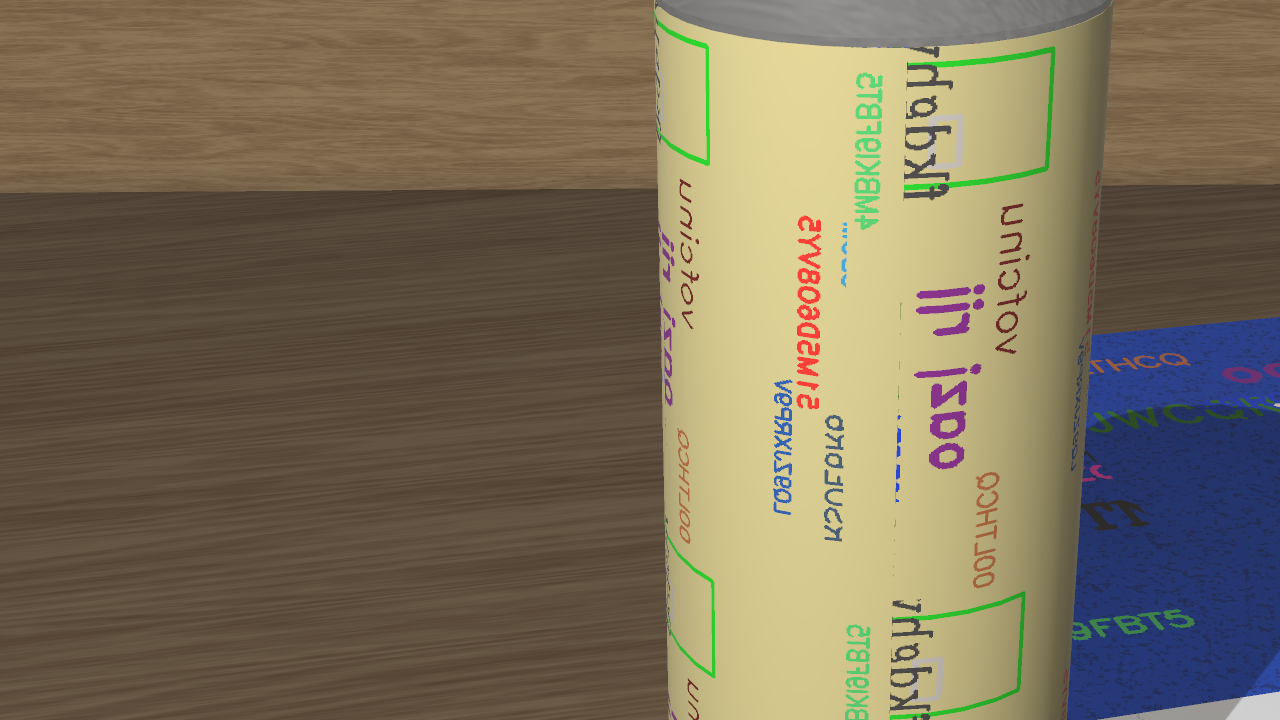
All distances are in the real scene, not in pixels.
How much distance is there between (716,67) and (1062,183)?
0.134 ft

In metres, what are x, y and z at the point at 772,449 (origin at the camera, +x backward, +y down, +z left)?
(-0.241, 0.010, -0.015)

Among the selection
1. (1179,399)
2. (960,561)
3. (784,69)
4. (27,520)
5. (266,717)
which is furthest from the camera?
(27,520)

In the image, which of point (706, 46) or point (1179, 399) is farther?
point (1179, 399)

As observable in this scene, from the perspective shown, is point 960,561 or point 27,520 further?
point 27,520

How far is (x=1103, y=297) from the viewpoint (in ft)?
8.006

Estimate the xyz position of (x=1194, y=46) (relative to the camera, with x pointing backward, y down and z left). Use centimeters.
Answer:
(-275.0, -41.4, -73.3)

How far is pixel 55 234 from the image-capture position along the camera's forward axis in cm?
273.9

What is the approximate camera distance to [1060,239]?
0.772ft

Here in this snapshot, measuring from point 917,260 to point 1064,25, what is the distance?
30 millimetres

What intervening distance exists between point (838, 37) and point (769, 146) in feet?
0.049

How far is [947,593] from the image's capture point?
0.803 ft

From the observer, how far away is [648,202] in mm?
2806

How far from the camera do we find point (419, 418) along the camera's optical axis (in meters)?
2.164

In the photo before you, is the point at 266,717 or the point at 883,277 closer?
the point at 883,277

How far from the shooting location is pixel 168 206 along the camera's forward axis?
2.838 meters

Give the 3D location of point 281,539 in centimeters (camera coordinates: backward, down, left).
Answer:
(-191.8, 16.6, 33.1)

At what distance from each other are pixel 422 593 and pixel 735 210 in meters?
1.612

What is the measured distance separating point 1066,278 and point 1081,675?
128 mm

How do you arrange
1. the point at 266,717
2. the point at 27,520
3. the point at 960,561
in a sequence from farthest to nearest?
the point at 27,520 > the point at 266,717 > the point at 960,561

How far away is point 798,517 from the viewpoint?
24.3 centimetres

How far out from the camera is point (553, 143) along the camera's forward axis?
2.845 metres
